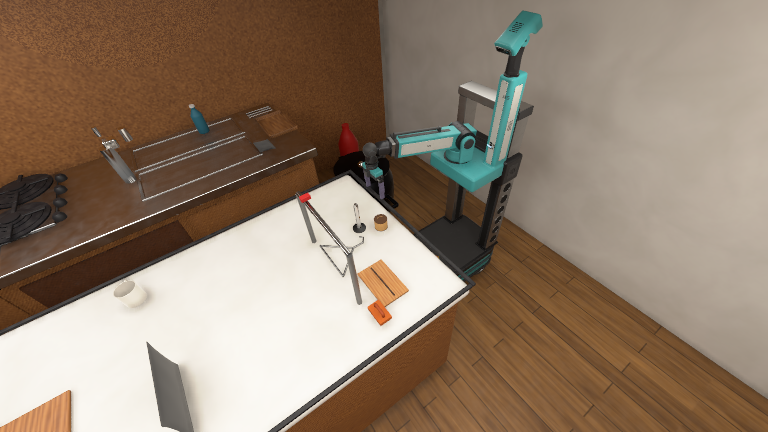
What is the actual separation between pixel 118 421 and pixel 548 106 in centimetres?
268.6

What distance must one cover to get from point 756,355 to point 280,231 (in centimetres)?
271.6

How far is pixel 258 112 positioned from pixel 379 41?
1.385 metres

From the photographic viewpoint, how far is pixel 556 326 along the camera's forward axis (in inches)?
86.90

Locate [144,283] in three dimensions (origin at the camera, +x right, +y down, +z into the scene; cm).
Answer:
(-117.3, 33.1, 158.3)

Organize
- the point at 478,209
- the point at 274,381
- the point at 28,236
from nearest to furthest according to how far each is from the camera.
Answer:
the point at 274,381
the point at 28,236
the point at 478,209

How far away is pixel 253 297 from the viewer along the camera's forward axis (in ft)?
4.888

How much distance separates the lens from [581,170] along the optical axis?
2.140 m

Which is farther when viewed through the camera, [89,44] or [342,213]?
[89,44]

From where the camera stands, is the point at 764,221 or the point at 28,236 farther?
the point at 28,236

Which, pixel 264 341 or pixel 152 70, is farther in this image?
pixel 152 70

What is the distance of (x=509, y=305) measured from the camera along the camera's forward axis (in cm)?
233.7

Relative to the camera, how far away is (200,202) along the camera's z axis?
2.001 meters

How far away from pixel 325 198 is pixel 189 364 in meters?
1.048

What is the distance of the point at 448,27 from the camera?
8.235 ft

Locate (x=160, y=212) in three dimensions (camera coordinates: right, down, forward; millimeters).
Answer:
(-1310, -21, 1894)

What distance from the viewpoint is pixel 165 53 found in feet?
7.324

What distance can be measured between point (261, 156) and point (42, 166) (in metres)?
1.466

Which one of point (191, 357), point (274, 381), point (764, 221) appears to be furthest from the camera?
point (764, 221)

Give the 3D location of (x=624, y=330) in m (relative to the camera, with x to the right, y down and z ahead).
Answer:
(1.608, 0.766, 2.161)

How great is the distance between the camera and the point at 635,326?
2175 millimetres

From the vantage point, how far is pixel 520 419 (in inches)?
72.44

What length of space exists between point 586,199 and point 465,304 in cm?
110.4
